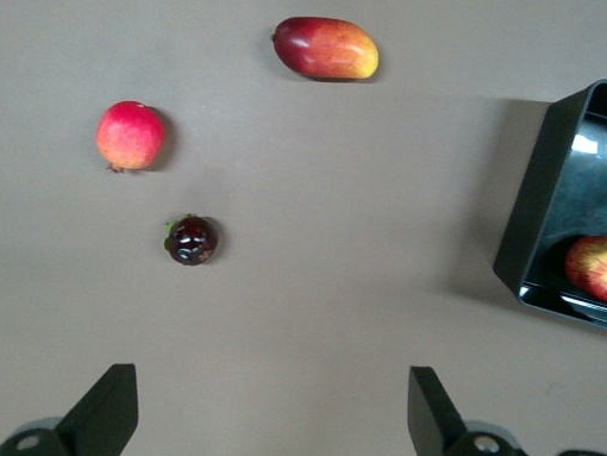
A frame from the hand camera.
Estimate the real-world distance between the spot at pixel column 376, row 37 and the spot at pixel column 326, row 319. Answer in cm. Digits only.
35.7

Find the distance between the spot at pixel column 326, row 319 and the camera. Answer in cm. Digits only.
60.4

How far from the spot at pixel column 49, row 10 is the spot at pixel column 132, row 54 in cm? Digits only.
11.7

Next, the distance between the spot at pixel column 514, row 276 and the spot at pixel column 317, row 266. Answer in cm. Digits only.
23.2

Determine whether the spot at pixel column 132, row 54 is located at a distance greater than 20 centimeters from the camera.
Yes.

What's the depth to the spot at pixel column 49, row 10 in cm? Digits only.
55.7

